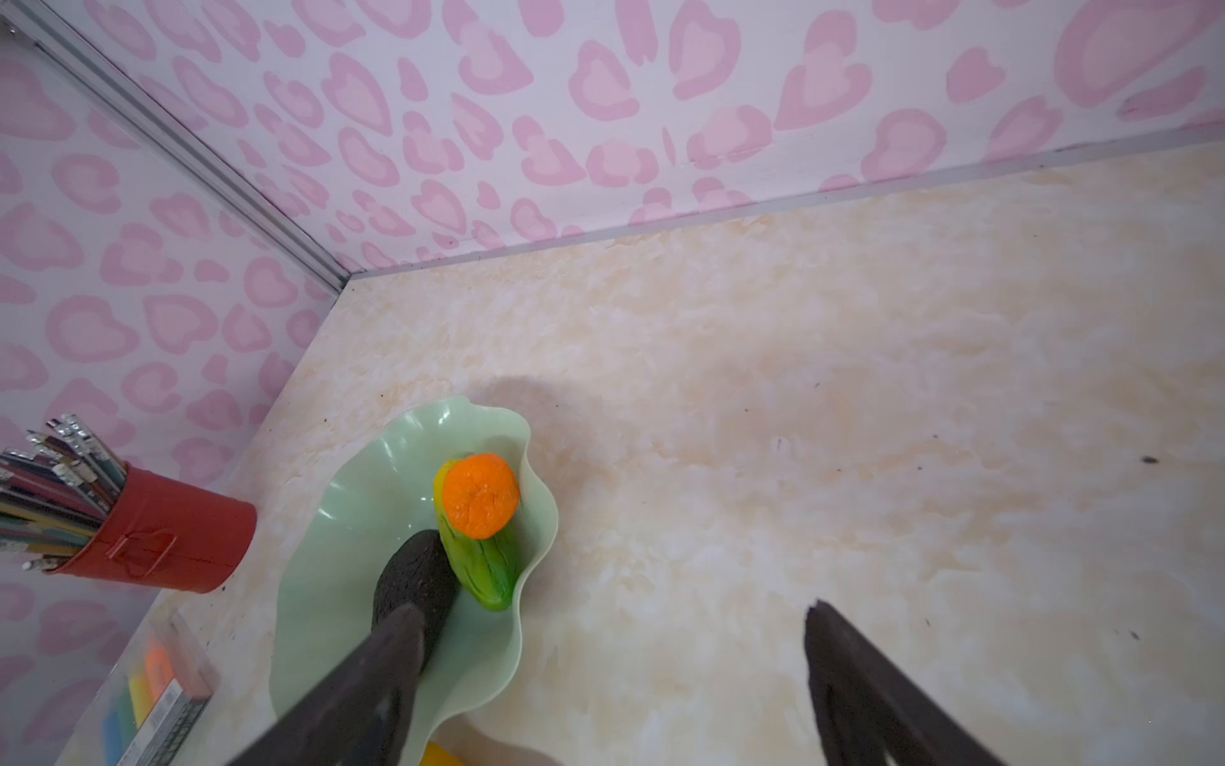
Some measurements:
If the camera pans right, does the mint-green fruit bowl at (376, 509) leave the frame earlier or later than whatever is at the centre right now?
Earlier
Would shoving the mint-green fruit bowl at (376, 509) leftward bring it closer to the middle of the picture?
No
